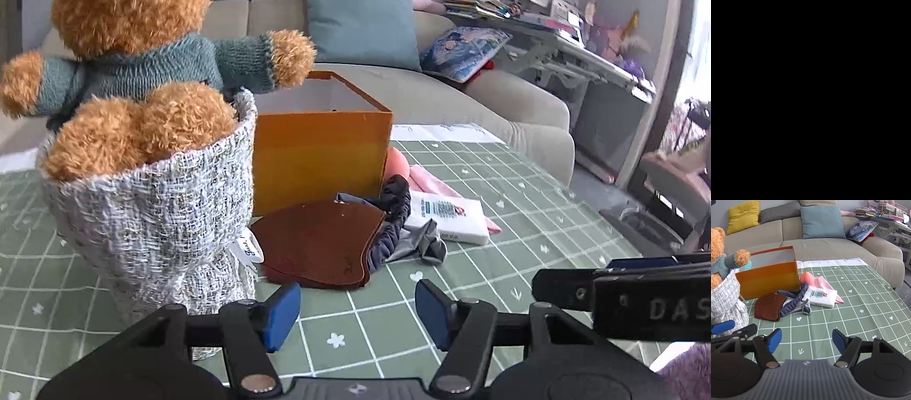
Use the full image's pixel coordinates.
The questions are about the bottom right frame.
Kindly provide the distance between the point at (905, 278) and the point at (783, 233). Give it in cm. About 168.8 cm, straight-line.
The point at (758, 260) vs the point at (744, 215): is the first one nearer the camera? Yes.
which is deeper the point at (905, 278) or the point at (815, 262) I think the point at (905, 278).
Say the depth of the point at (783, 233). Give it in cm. It's about 110.2 cm away.
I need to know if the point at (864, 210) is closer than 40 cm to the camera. No.
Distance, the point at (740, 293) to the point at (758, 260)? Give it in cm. ~21.2 cm
